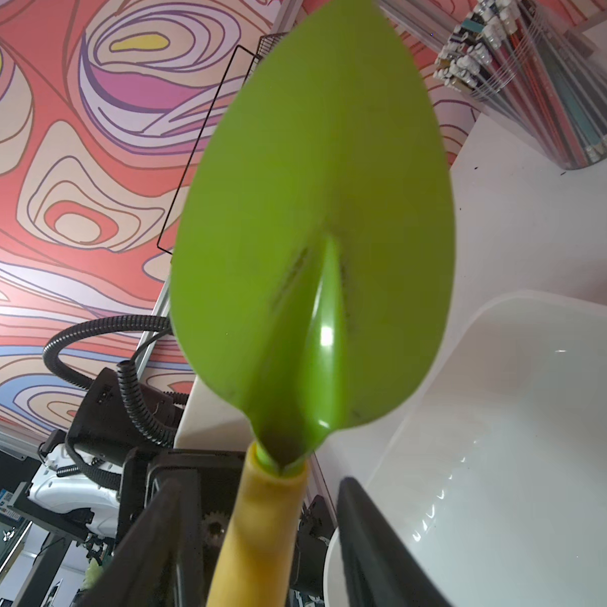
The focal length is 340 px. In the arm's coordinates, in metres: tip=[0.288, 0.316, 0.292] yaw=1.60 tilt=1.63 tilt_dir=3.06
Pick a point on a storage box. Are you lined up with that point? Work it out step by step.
Storage box: at (525, 420)
Where the gripper would land, going straight down: right of the image
Gap right in the image ~ 0.020 m, ignoring height (the point only appears left of the landing spot because of the viewpoint)
Gap up in the image ~ 0.185 m
Image right, in the arm's axes = (cos(yaw), sin(yaw)) = (cos(1.60), sin(1.60)) = (-0.029, 1.000)
Image up, in the arm's axes = (-sin(yaw), cos(yaw)) = (-1.000, -0.029)
Move = gap right * image right + gap up * image up = 0.020 * (-0.029, 1.000) + 0.185 * (-1.000, -0.029) = (-0.186, 0.015) m
New position = tip + move = (0.288, 0.316) + (-0.186, 0.015) = (0.102, 0.331) m
Length of the move = sqrt((-0.186)**2 + 0.015**2) = 0.187 m
Lined up (within 0.02 m)? 0.187 >= 0.02, so no
